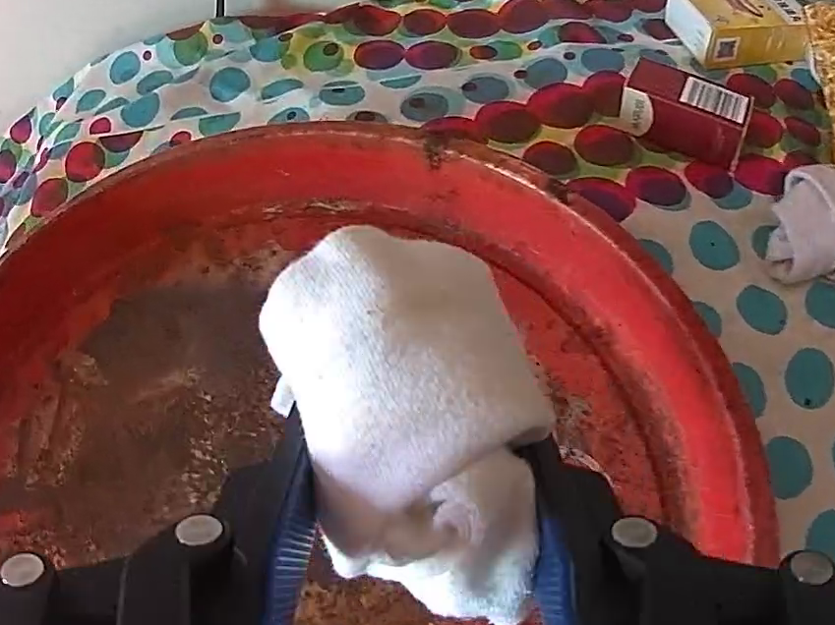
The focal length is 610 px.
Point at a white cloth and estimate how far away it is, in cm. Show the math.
Position in the image: (394, 345)
Edges: (313, 469), (539, 384)
Apparent size = sqrt((539 - 313)^2 + (469 - 384)^2) = 241 px
Real size: about 4.0 cm
Depth = focal length * real size / apparent size = 610 * 4.0 / 241 = 10.1 cm
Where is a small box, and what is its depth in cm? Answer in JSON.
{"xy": [728, 26], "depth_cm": 29.2}
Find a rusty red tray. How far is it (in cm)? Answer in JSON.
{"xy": [89, 393], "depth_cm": 22.6}
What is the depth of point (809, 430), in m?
0.186
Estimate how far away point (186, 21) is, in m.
0.376
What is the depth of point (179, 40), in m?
0.356
